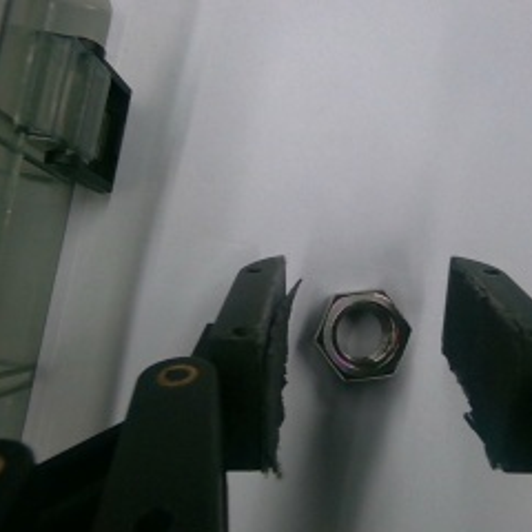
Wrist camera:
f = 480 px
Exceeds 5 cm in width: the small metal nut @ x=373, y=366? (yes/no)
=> No
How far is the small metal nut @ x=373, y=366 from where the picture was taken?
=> 10.9 cm
